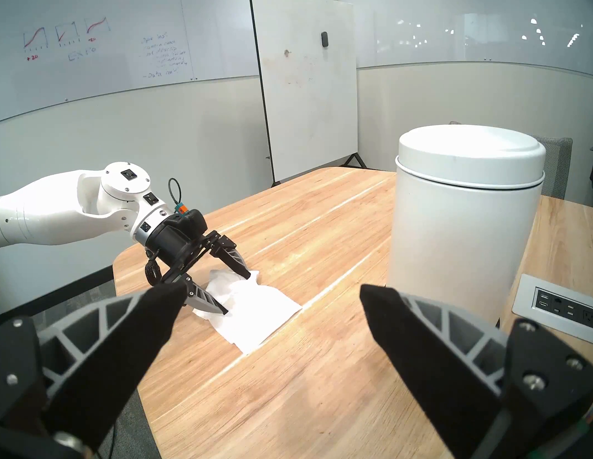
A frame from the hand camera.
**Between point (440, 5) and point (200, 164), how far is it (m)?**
2.45

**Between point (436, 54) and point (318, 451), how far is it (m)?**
2.88

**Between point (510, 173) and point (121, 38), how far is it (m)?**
2.04

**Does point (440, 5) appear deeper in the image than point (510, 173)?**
yes

